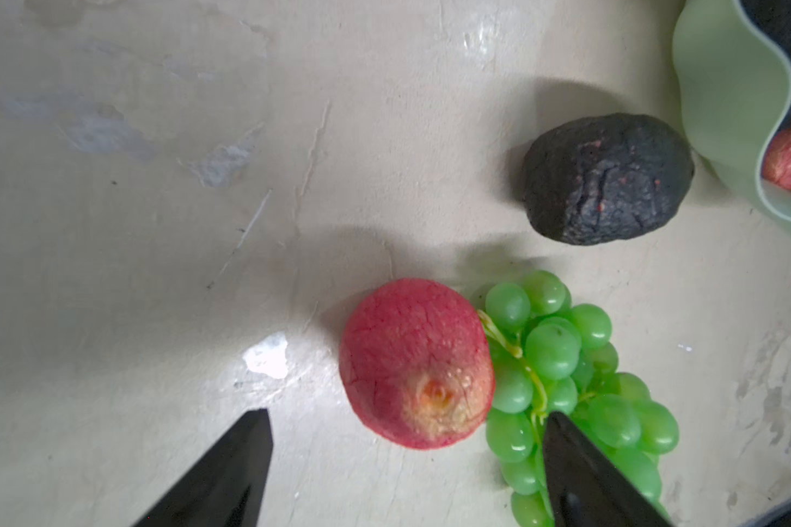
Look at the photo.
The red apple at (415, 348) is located 2.6cm from the end effector's fingertips.
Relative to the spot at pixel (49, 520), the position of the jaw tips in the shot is higher.
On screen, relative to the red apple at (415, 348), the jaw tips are lower.
